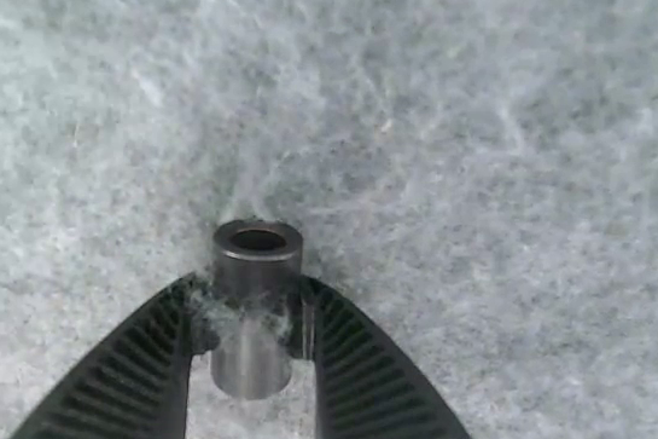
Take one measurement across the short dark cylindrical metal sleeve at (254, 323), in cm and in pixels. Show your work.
Physical size ~ 3.5 cm
Opposite edges: (251, 398), (259, 221)
Apparent size = sqrt((259 - 251)**2 + (398 - 221)**2) = 177 px
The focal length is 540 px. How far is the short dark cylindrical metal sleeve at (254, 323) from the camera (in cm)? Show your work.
Distance = focal length * physical size / apparent size = 540 * 3.5 / 177 = 10.7 cm
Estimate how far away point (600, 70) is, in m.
0.102
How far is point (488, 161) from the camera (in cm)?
10.9
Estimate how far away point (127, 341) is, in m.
0.097
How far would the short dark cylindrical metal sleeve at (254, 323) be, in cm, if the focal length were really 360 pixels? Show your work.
Distance = focal length * physical size / apparent size = 360 * 3.5 / 177 = 7.1 cm
